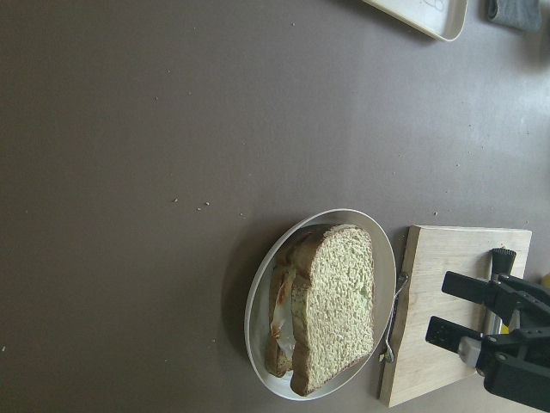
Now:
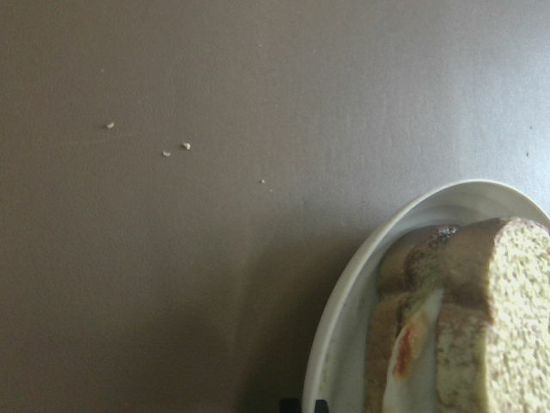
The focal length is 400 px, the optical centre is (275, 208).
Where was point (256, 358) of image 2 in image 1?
[232, 291]
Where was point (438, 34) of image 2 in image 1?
[347, 111]
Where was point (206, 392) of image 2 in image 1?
[212, 305]
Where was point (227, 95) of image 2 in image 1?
[226, 175]
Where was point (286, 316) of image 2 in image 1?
[246, 273]
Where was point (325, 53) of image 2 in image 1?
[277, 140]
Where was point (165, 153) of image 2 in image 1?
[198, 209]
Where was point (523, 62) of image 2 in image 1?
[403, 115]
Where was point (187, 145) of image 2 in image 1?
[208, 203]
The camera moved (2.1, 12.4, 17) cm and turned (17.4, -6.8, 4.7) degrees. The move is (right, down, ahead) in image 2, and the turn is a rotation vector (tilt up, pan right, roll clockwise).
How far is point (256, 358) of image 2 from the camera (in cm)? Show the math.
Match in image 1: (232, 291)
Lens distortion: small
With the camera's turn undone = (232, 291) rotated by (-17.4, 6.8, -4.7) degrees = (291, 432)
Disparity in y = 432 − 358 = 74 px
Pixels from centre = 432 − 208 = 224 px
Depth = (focal length × move down − pixels from centre × move ahead) ÷ disparity = (400 × 12.4 − 224 × 17) ÷ 74 = (4960 − 3808) ÷ 74 = 1152 ÷ 74 = 15.6 cm
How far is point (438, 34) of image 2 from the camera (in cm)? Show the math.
Match in image 1: (347, 111)
Lens distortion: small
With the camera's turn undone = (347, 111) rotated by (-17.4, 6.8, -4.7) degrees = (391, 226)
Disparity in y = 226 − 34 = 192 px
Pixels from centre = 226 − 208 = 18 px
Depth = (focal length × move down − pixels from centre × move ahead) ÷ disparity = (400 × 12.4 − 18 × 17) ÷ 192 = (4960 − 306) ÷ 192 = 4654 ÷ 192 = 24.2 cm
